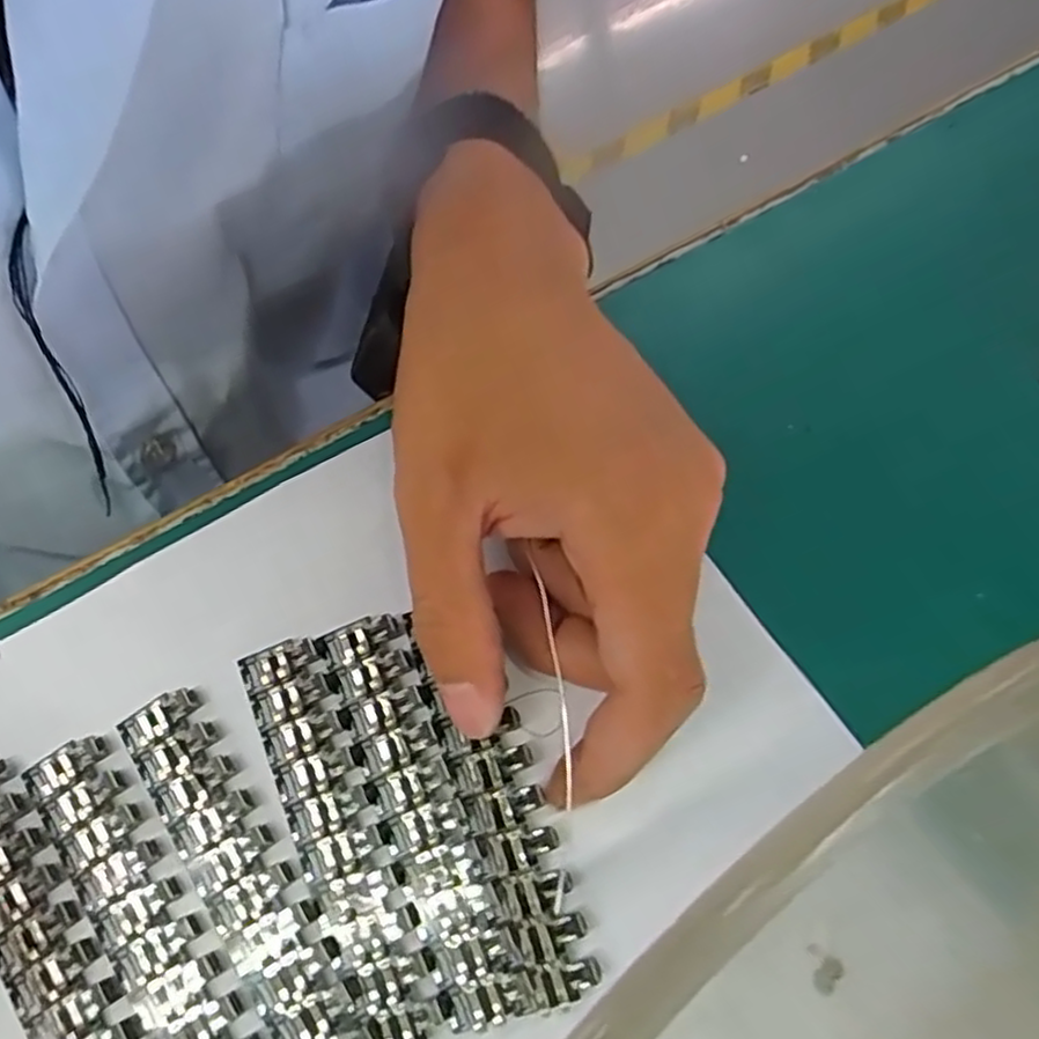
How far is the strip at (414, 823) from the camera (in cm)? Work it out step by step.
Opposite edges: (363, 619), (480, 1029)
Physical span ≈ 11.6 cm
Apparent span = sqrt((480 - 363)^2 + (1029 - 619)^2) = 426 px
Focal length ≈ 800 px
Depth = focal length * physical span / apparent span = 800 * 11.6 / 426 = 21.8 cm
